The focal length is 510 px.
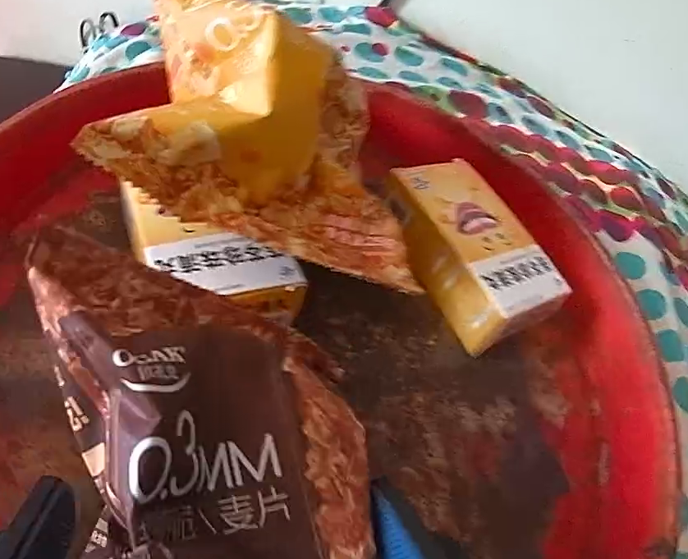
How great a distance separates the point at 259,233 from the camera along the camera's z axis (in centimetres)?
15.0

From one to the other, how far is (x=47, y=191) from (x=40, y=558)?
184 mm

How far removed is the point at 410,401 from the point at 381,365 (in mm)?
18

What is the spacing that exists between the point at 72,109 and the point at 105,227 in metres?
0.06

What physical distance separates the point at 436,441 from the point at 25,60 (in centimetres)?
65.5

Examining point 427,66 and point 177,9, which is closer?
point 177,9

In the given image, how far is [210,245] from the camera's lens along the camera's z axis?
0.17m

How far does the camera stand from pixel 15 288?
17.0 centimetres

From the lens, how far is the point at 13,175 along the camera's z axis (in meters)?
0.18

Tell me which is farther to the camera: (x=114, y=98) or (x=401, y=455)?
(x=114, y=98)

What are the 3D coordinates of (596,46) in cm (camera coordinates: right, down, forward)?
(23.8, -21.0, 37.8)

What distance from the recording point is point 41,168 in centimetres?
19.9

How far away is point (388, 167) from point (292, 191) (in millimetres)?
124

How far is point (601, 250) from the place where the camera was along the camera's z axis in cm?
23.3

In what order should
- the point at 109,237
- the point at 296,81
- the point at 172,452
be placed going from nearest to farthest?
the point at 172,452, the point at 296,81, the point at 109,237

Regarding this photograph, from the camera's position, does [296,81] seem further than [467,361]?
No

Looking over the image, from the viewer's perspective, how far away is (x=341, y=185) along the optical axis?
0.17 metres

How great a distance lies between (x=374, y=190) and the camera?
26.1cm

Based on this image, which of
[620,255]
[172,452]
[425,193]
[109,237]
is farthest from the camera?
[620,255]

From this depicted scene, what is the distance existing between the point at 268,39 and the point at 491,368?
15.6cm

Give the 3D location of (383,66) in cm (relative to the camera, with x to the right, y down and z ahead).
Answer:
(3.8, -16.3, 36.6)

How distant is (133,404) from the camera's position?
87 mm

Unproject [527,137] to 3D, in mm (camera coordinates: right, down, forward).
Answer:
(146, -110, 363)
